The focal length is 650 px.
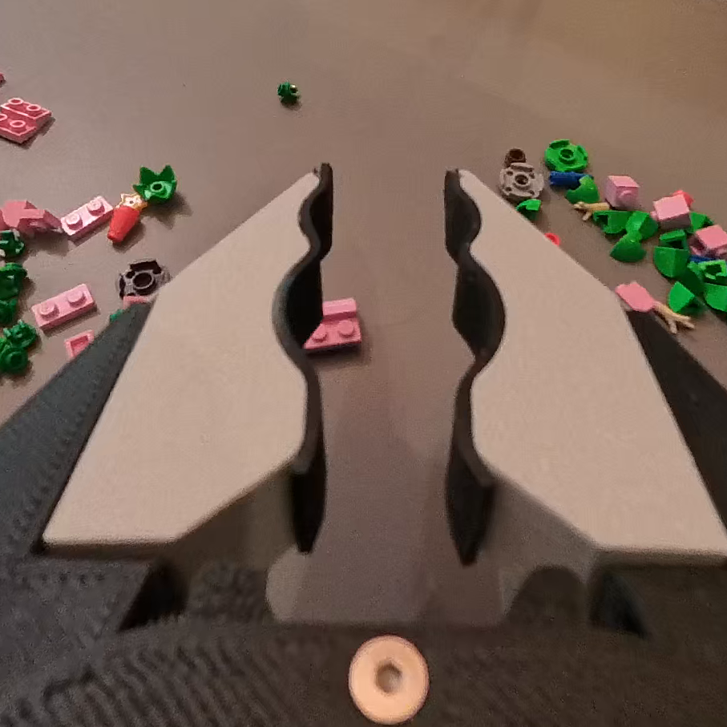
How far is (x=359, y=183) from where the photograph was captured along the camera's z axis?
22.4 cm

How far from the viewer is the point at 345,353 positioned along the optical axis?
0.196 meters

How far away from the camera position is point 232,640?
0.058 m

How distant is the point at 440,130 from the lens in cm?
23.5

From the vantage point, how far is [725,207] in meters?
0.222

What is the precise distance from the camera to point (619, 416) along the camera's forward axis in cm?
7.8

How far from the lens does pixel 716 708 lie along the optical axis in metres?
0.054

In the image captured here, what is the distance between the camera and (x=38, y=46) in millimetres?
251

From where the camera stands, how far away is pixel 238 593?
0.211 feet

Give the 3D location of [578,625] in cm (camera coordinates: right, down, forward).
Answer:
(1.9, 2.2, 6.2)
